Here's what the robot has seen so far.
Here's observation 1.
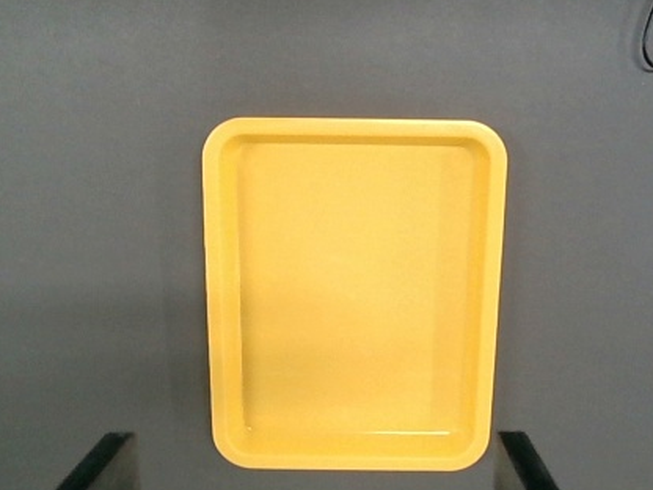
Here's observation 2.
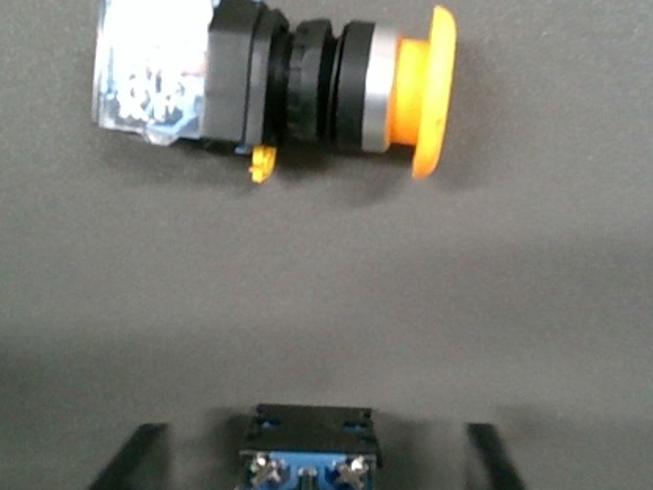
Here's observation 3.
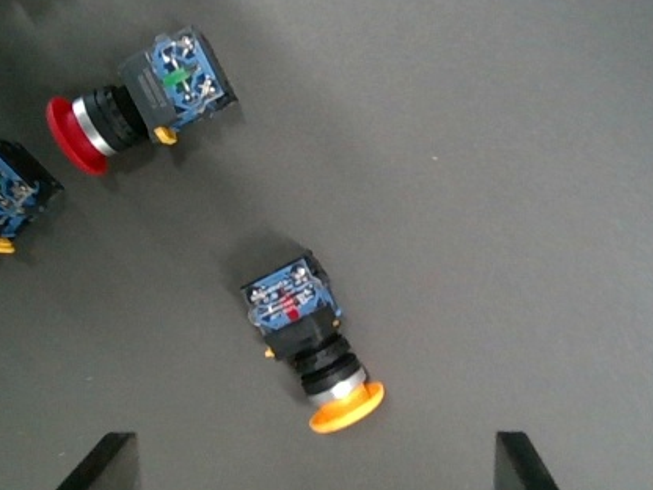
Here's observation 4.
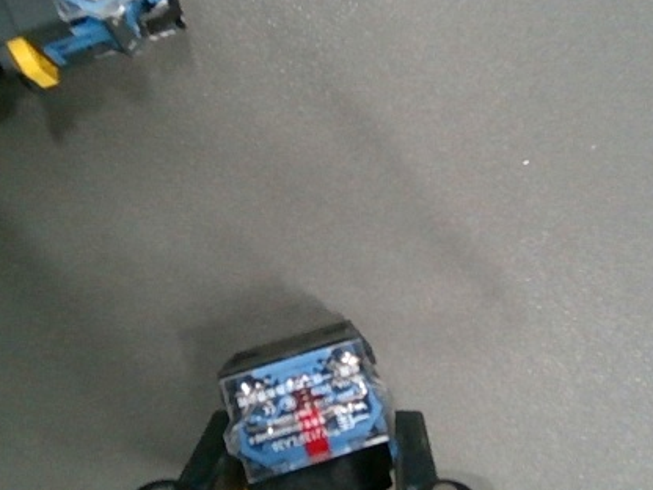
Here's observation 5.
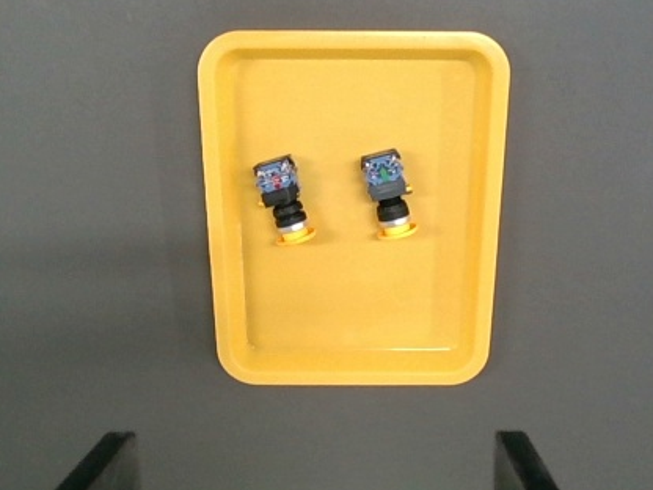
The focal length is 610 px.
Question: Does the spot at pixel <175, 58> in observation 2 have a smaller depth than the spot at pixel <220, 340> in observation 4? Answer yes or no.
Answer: Yes.

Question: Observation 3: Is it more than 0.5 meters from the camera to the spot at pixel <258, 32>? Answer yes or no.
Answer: No.

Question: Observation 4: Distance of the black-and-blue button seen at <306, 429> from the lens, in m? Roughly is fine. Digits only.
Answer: 0.13

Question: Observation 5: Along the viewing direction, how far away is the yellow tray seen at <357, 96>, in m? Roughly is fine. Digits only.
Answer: 0.54

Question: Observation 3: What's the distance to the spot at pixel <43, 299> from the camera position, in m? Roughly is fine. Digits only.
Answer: 0.31

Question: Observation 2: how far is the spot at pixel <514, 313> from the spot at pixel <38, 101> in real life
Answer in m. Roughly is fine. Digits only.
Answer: 0.14

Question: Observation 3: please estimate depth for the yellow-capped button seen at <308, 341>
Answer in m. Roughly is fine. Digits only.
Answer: 0.27

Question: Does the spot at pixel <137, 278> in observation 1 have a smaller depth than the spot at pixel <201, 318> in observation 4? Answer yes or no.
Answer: No.

